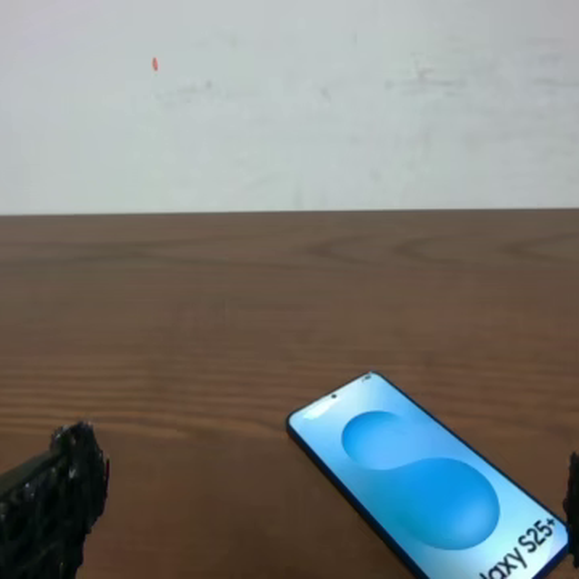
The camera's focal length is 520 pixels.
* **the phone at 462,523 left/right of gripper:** right
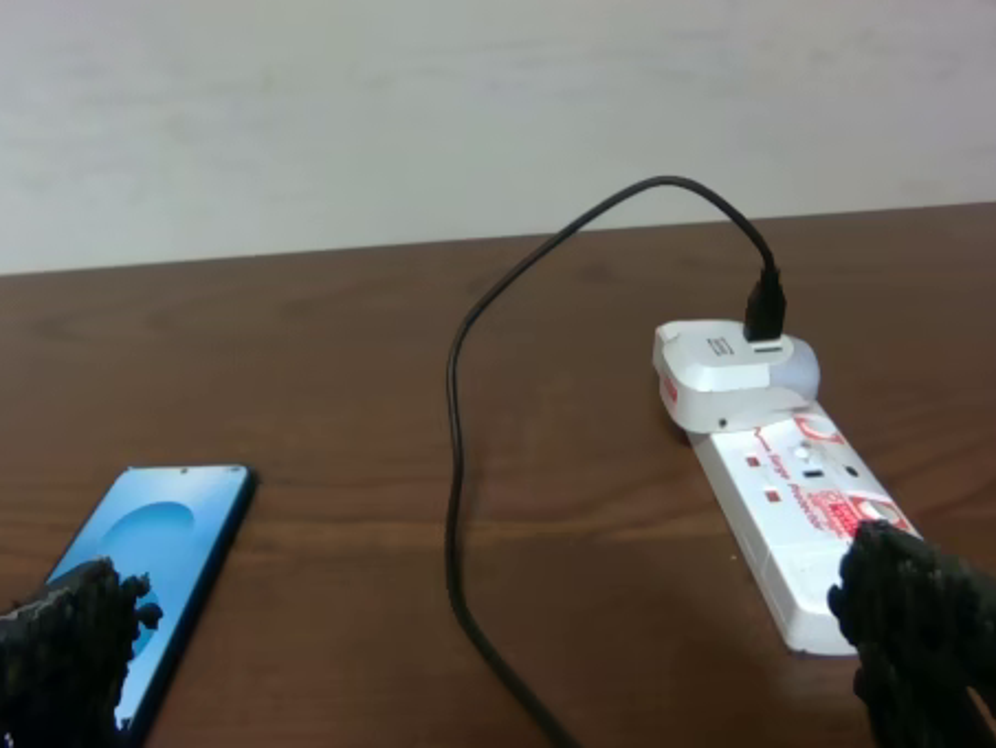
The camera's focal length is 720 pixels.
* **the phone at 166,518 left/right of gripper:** left
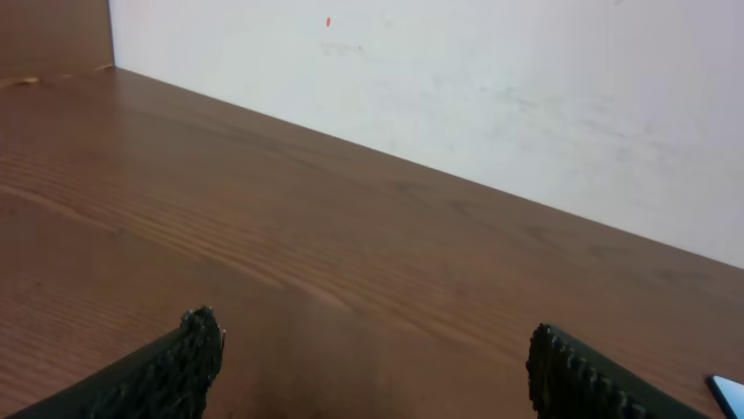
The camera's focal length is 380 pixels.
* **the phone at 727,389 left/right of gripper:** right
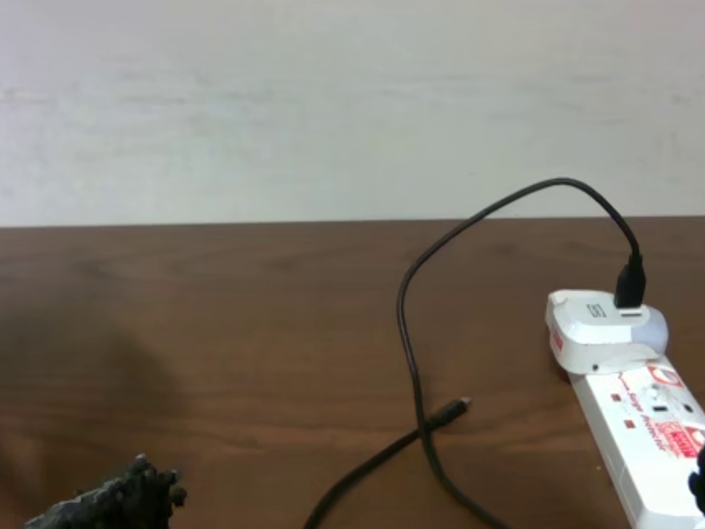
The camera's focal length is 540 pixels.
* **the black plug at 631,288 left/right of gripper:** right
